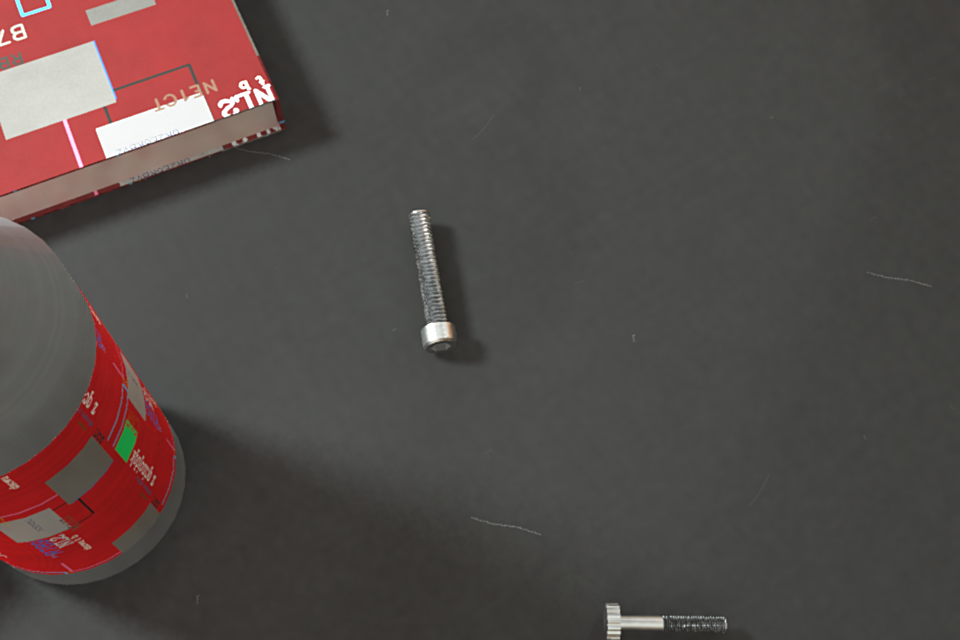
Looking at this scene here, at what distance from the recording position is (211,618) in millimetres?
371

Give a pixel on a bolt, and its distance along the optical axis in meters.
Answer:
[431,288], 0.413 meters

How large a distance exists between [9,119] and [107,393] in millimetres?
172

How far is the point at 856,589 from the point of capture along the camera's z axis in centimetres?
37.8

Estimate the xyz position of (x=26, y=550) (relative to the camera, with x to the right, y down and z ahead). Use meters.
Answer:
(-0.132, 0.067, 0.334)

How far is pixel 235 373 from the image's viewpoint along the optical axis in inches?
16.05

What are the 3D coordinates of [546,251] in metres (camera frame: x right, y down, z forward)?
(0.025, -0.026, 0.431)

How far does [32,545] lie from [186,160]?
0.562 ft

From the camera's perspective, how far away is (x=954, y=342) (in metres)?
0.417

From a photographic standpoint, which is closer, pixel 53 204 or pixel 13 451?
pixel 13 451

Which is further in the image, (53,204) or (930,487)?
(53,204)

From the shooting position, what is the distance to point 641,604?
375 mm

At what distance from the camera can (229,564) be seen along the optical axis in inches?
14.92

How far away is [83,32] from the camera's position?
44.5 centimetres

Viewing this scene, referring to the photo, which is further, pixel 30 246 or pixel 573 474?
pixel 573 474

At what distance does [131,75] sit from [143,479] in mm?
171

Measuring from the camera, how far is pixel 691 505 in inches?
15.34

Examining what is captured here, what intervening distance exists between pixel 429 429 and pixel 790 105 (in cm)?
19.8
